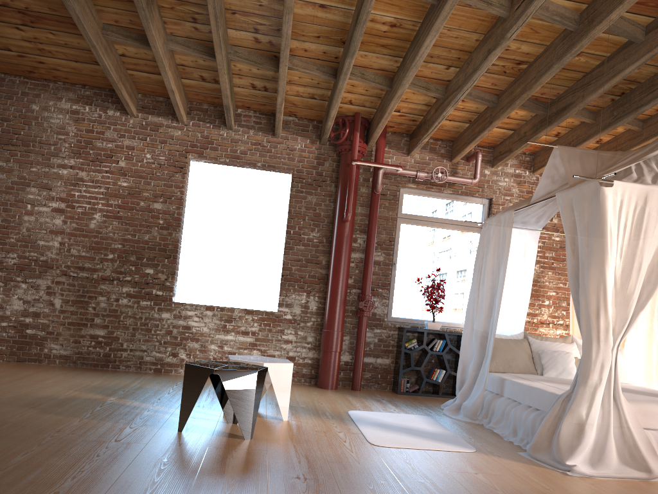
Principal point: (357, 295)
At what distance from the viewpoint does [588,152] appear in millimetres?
5072

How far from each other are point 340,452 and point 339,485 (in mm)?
741

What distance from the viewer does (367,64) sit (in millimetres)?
5699

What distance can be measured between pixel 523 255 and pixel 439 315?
1631 millimetres

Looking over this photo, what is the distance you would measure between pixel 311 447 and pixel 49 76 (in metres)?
5.60

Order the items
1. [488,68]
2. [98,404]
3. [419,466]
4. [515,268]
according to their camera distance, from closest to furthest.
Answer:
1. [419,466]
2. [98,404]
3. [488,68]
4. [515,268]

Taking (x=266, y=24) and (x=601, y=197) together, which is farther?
(x=266, y=24)

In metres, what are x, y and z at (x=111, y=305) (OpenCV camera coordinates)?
(-2.97, 0.11, 6.85)

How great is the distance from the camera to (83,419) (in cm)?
411

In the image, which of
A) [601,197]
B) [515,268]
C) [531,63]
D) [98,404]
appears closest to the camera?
[601,197]

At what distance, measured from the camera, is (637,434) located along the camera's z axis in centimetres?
410

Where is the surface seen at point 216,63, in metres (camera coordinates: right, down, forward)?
(-1.49, -2.44, 5.96)

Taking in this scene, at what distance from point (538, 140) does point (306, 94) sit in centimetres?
304

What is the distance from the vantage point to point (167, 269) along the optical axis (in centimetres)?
696

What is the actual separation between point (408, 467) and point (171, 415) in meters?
2.02

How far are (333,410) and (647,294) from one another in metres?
2.93

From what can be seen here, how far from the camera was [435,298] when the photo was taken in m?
7.41

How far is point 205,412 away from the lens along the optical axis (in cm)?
481

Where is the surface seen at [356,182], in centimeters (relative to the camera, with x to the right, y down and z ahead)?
(-1, -141, 709)

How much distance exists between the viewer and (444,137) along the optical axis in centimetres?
746

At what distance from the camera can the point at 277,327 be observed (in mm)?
7165

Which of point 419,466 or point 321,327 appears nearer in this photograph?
point 419,466

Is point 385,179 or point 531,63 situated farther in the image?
point 385,179
